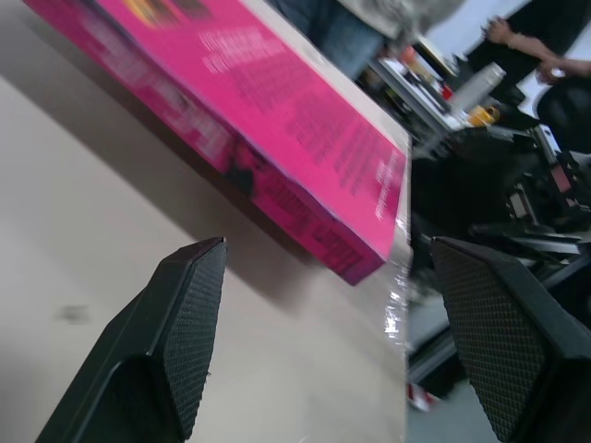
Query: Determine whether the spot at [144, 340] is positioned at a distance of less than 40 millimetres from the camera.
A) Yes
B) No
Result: B)
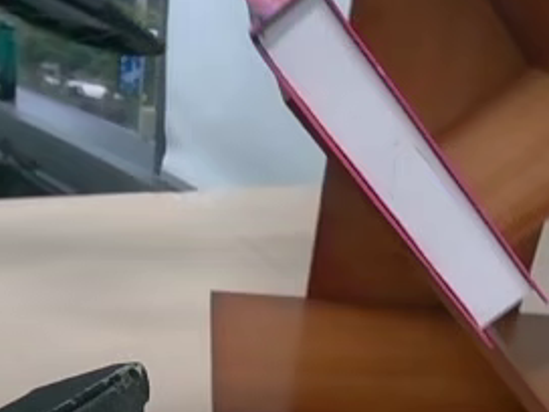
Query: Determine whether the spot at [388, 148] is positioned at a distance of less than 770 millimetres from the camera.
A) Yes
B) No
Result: A)
